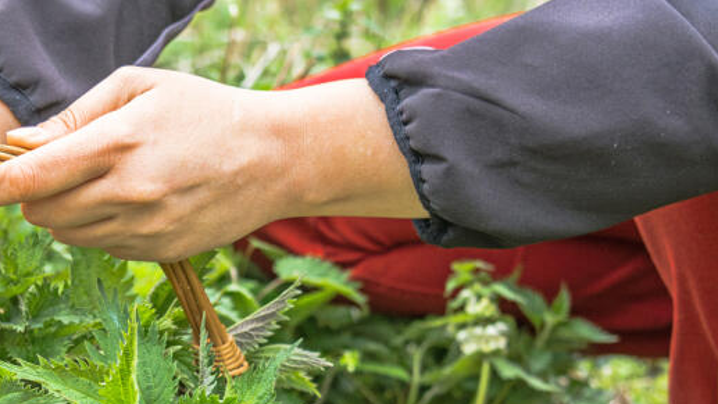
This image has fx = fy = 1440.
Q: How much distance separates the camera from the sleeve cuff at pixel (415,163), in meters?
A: 0.598m
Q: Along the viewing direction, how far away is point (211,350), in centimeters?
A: 65.4cm
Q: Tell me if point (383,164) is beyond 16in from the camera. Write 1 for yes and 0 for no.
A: 1
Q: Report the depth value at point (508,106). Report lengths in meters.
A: 0.582m
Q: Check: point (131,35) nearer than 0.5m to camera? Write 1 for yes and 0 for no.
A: 0
